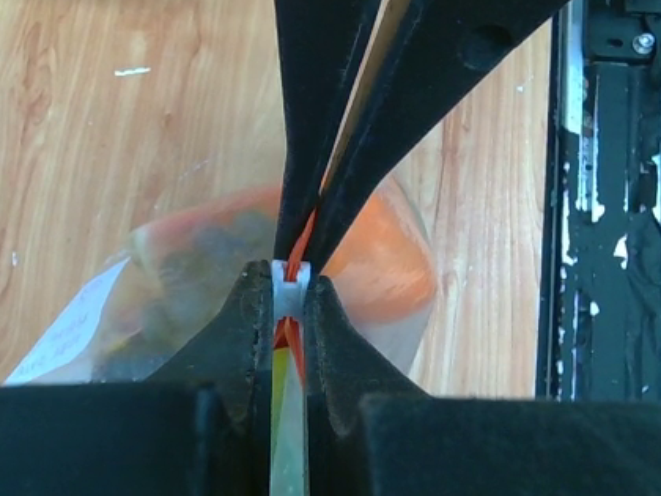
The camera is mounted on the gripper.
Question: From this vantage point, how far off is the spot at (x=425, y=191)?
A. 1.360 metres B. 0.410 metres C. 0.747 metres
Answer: B

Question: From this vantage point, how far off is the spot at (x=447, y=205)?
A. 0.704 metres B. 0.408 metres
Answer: B

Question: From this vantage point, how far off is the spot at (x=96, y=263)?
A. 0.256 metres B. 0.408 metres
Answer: B

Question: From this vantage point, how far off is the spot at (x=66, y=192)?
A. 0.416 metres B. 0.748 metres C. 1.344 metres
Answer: A

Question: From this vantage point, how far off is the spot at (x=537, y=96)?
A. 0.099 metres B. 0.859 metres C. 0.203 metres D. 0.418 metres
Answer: D

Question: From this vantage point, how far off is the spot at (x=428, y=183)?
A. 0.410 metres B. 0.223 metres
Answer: A

